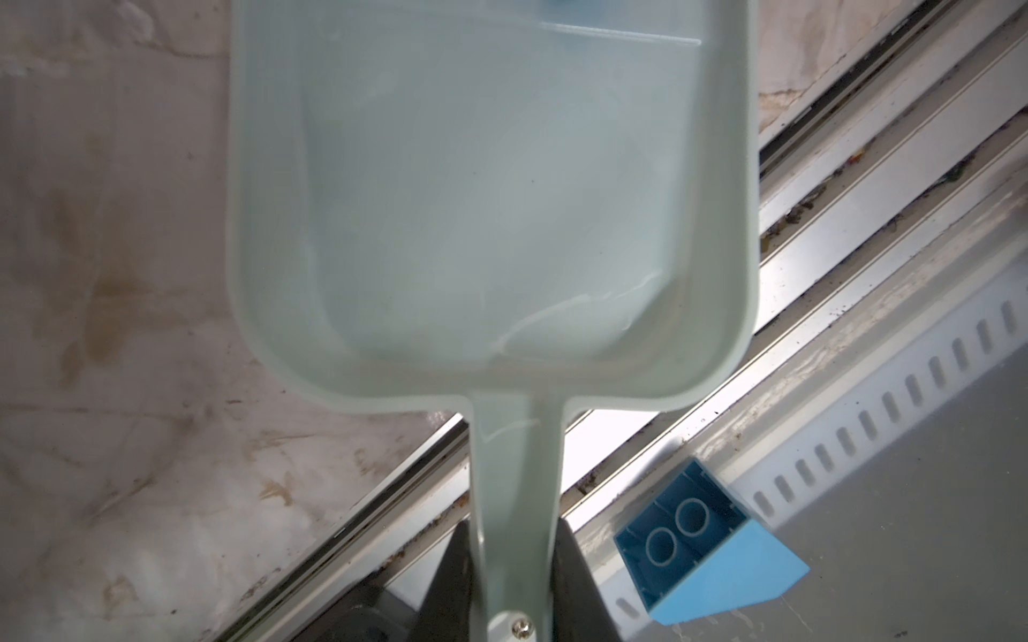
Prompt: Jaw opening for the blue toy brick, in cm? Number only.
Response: 4.6

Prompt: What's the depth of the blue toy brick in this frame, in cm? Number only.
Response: 12.1

